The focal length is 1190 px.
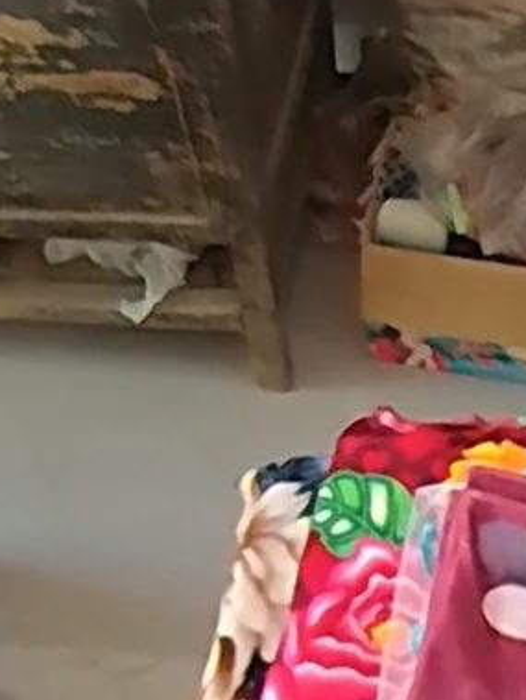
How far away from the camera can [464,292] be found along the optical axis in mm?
1627

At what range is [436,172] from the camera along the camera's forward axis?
1.654 m

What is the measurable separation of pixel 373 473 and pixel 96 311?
2.547ft

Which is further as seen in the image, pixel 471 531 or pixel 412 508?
pixel 412 508

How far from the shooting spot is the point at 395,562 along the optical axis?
963 millimetres

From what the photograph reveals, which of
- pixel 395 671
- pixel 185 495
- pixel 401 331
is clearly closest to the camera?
pixel 395 671

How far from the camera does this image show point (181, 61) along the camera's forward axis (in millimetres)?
1334

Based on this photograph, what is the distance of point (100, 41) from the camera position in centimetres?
135.2

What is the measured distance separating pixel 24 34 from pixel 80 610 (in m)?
1.325

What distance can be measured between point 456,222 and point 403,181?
0.198 m

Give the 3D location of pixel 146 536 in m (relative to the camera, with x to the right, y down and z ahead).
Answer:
(-0.183, 0.297, 1.977)

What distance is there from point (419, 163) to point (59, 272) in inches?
21.26

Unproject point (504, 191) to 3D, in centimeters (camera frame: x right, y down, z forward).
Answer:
(31.9, -20.9, 153.4)

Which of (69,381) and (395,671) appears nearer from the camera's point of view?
(395,671)

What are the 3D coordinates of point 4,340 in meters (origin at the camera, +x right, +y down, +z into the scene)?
(-0.382, -0.017, 1.824)

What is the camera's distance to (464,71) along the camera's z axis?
1.712 metres

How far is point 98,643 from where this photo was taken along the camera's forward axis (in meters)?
2.392

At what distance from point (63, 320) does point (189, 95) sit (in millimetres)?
494

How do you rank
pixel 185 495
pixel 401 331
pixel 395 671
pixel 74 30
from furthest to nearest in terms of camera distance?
pixel 185 495 → pixel 401 331 → pixel 74 30 → pixel 395 671

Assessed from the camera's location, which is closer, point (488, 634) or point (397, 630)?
point (488, 634)

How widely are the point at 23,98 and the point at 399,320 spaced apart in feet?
1.966

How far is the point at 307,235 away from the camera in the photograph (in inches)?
70.82

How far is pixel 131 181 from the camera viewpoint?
151.9 cm
